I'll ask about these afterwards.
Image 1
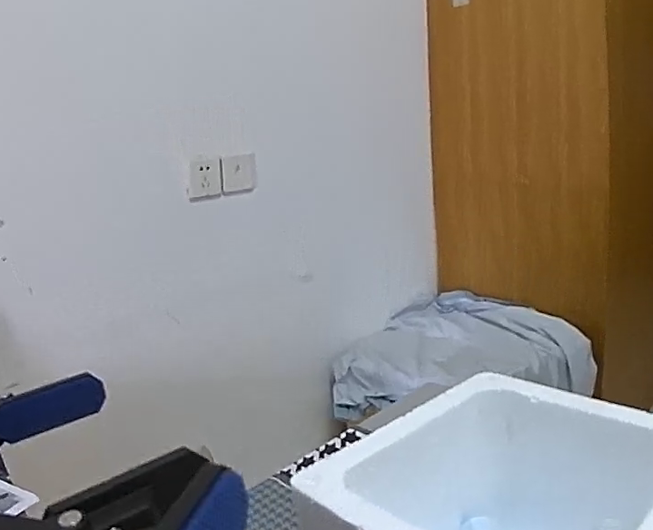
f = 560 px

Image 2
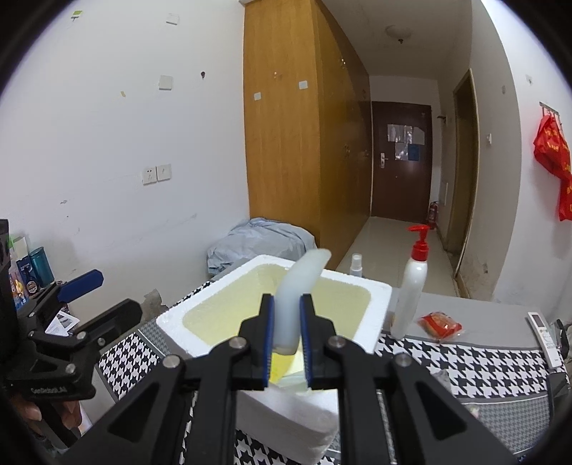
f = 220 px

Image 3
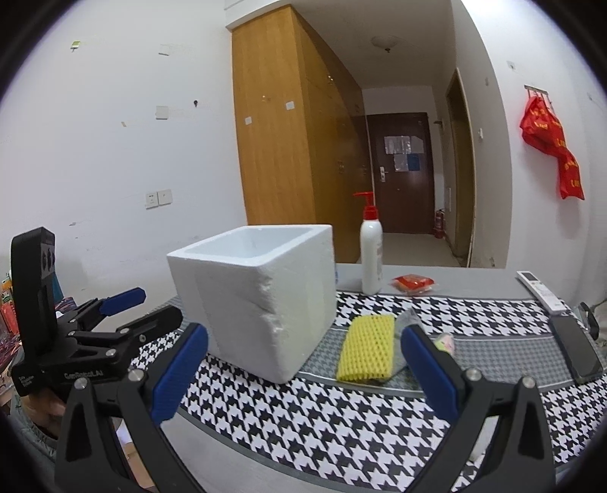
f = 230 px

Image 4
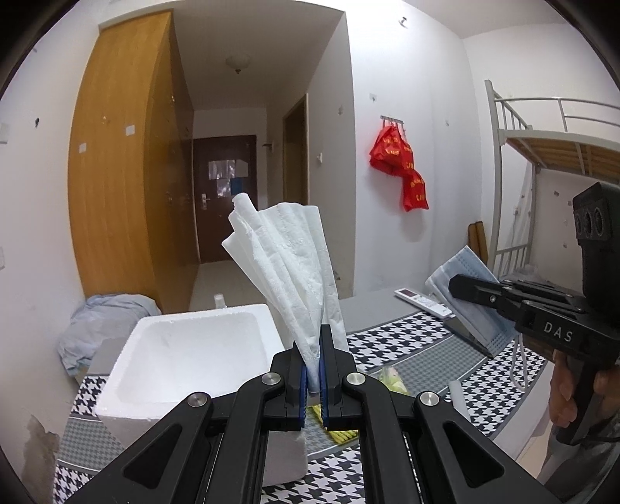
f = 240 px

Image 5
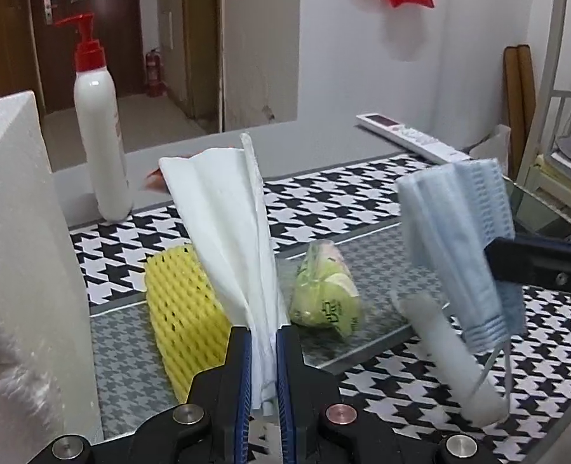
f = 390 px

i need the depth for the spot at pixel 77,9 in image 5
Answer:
The spot at pixel 77,9 in image 5 sits about 2.77m away.
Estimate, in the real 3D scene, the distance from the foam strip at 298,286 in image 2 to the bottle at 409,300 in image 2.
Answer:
Around 0.26m.
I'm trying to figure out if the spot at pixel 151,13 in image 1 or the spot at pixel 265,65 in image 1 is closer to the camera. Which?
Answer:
The spot at pixel 151,13 in image 1 is nearer.
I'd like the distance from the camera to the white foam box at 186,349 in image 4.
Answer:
0.27m or so.
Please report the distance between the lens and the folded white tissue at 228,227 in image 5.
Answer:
That's 0.13m.
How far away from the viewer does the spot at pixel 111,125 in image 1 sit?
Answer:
About 1.07m from the camera.
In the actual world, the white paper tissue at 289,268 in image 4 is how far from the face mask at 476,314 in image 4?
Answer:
My estimate is 0.15m.
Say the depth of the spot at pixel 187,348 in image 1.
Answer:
About 1.25m from the camera.
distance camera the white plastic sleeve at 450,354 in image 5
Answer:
0.22m or so.
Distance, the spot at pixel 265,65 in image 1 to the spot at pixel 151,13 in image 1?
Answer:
About 0.33m, straight-line.
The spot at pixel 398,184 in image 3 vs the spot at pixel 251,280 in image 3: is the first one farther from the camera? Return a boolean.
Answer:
True
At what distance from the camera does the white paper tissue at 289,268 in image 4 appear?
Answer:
Maybe 0.12m.
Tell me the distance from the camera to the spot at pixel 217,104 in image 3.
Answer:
It's about 1.34m away.
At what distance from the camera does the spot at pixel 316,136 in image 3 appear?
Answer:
Around 1.52m.
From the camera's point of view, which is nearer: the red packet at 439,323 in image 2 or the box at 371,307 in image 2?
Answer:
The box, I think.
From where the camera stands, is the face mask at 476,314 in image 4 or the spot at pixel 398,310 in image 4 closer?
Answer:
The face mask at 476,314 in image 4.
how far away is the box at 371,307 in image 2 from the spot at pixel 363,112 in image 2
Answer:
That's roughly 3.02m.
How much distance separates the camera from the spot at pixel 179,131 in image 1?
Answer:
1.18m.
